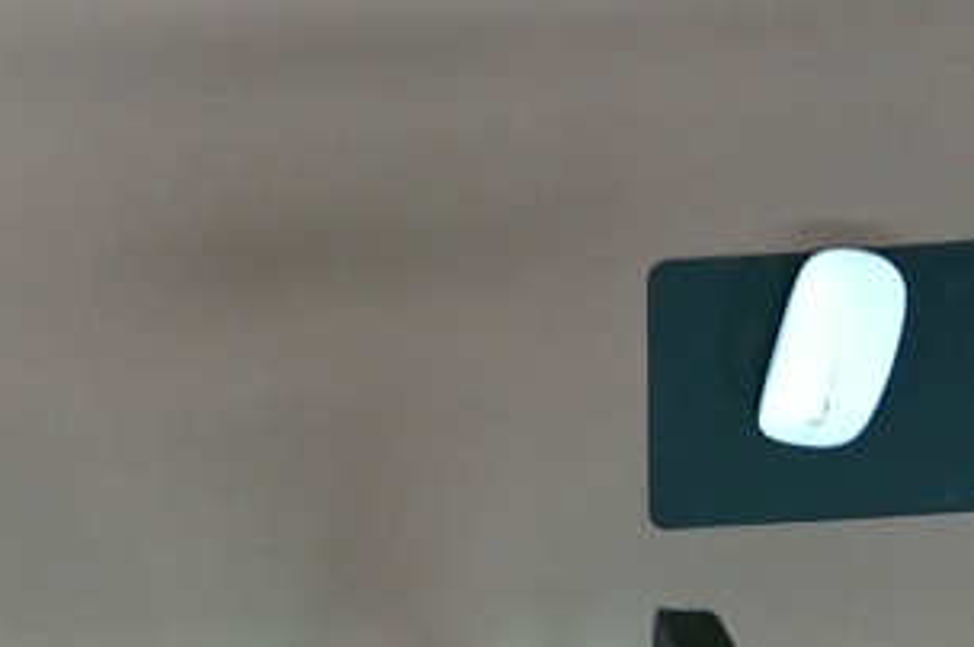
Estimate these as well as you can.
need width of the mouse @ [844, 315]
I need it in mm.
Roughly 61 millimetres.
So how far away from us is the mouse @ [844, 315] in this picture in mm?
Its depth is about 626 millimetres.
